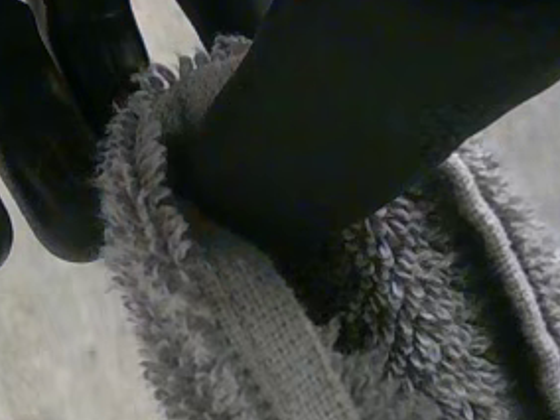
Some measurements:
what depth is the spot at (x=87, y=284) at
[cm]
Answer:
70.4
Quick one: depth of the spot at (x=2, y=286) in cm?
Answer:
66.0
What is the depth value of the spot at (x=107, y=403) in cm?
Answer:
70.5
If you measured straight from the spot at (x=2, y=286) to the spot at (x=107, y=403) with a ruler, what would you get in cm?
Answer:
14.9
What's the depth to the spot at (x=79, y=338) in cm?
Answer:
69.5
How far does the spot at (x=87, y=284) sit from the spot at (x=79, y=338) in cm?
Answer:
5.0
